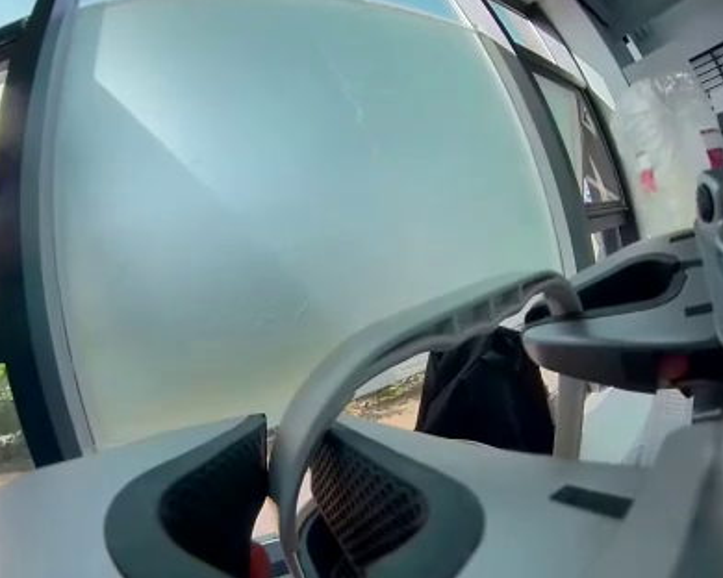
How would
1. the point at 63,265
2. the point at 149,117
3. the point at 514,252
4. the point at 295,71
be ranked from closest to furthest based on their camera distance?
the point at 63,265 < the point at 149,117 < the point at 295,71 < the point at 514,252

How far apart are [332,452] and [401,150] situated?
2.599 feet

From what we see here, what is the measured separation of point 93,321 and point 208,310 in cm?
24.4

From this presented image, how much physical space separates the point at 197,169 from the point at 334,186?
1.039 feet

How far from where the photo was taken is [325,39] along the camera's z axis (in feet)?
2.168

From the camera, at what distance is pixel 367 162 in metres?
0.685

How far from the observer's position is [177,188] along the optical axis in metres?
0.474

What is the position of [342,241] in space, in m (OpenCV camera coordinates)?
(-0.042, -0.108, 0.638)

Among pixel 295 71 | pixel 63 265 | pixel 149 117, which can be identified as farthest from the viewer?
pixel 295 71

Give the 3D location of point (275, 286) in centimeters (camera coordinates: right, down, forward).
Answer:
(-17.7, -0.5, 56.1)

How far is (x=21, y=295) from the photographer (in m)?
0.245

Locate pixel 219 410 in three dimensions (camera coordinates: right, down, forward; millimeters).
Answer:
(-275, 254, 492)

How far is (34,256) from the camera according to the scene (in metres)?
0.280

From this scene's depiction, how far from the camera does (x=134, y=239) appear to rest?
0.432m

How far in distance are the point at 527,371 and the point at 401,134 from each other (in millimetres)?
653

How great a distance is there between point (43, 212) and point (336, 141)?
2.257 ft

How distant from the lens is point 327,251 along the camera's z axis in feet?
2.033

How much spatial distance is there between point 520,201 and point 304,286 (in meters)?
0.855

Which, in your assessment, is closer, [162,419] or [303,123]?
[162,419]

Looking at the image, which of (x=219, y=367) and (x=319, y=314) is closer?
(x=219, y=367)

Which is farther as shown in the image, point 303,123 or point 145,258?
point 303,123

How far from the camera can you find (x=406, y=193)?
28.87 inches

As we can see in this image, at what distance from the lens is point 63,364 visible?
13.02 inches
